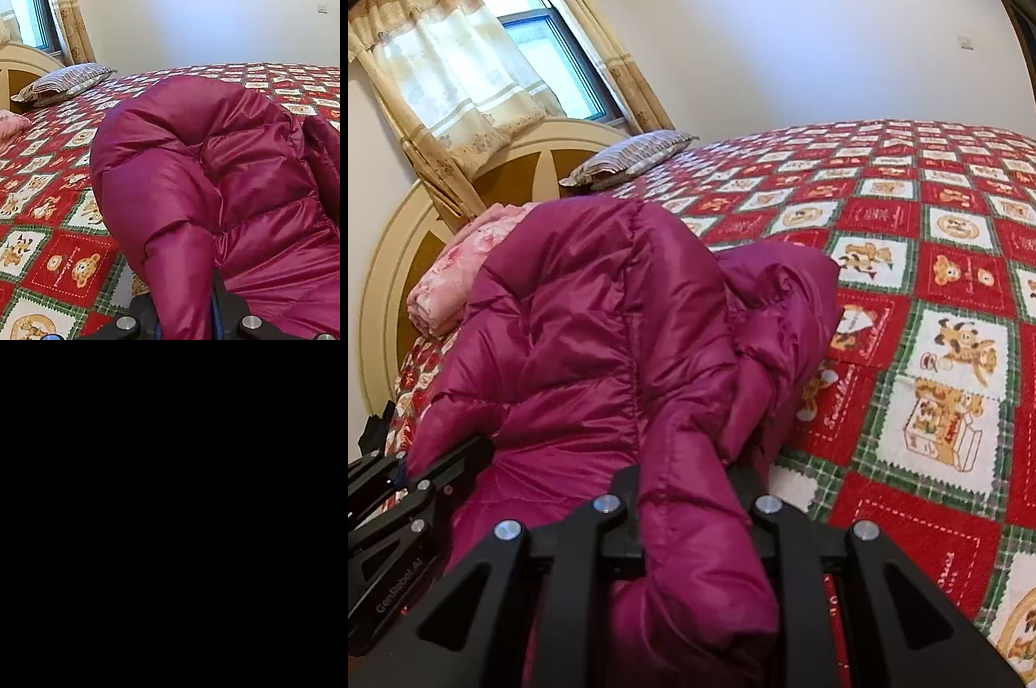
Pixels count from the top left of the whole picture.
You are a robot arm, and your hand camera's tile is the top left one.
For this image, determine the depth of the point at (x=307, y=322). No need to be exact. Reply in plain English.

The camera is separated from the point at (x=307, y=322) by 8 cm.

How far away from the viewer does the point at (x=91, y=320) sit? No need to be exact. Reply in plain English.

The distance between the lens and the point at (x=91, y=320) is 17 cm.

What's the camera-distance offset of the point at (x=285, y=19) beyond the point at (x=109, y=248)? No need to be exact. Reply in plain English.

The camera's distance to the point at (x=285, y=19) is greater than its distance to the point at (x=109, y=248) by 139 cm.

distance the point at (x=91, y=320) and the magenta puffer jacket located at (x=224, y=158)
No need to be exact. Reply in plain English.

Between the point at (x=91, y=320) and the magenta puffer jacket located at (x=224, y=158), the distance is 16 cm.

